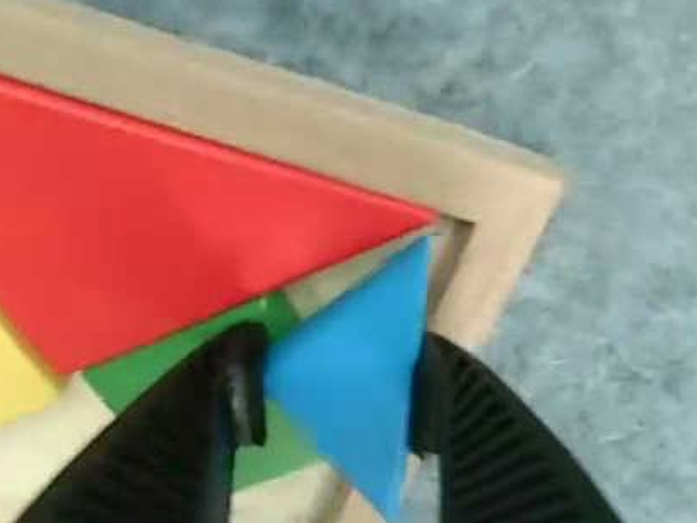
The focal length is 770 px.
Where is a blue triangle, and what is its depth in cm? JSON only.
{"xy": [339, 375], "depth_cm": 10.9}
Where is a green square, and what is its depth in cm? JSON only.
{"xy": [118, 380], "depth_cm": 12.8}
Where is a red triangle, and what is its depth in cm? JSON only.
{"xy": [111, 229], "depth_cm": 11.3}
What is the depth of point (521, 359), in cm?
13.3
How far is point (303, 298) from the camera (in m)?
0.125
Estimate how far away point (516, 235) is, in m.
0.112
